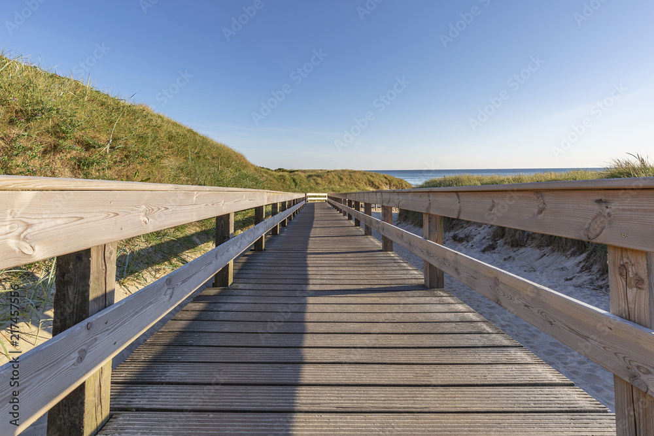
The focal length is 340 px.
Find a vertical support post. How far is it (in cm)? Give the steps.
Location: (435, 237)
Opposite edges: (431, 214), (434, 288)
Span in the image = √((434 - 431)² + (288 - 214)²) = 74 px
Real span ≈ 69.0 cm
Distance from the camera = focal length × real span / span in the image = 340 × 69.0 / 74 = 317.0 cm
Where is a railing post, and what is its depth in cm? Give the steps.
Location: (220, 239)
Opposite edges: (223, 287), (225, 214)
Span in the image = √((225 - 223)² + (287 - 214)²) = 73 px
Real span ≈ 68.1 cm
Distance from the camera = focal length × real span / span in the image = 340 × 68.1 / 73 = 317.2 cm
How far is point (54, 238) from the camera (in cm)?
132.5
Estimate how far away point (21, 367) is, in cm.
122.8
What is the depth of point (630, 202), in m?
1.392
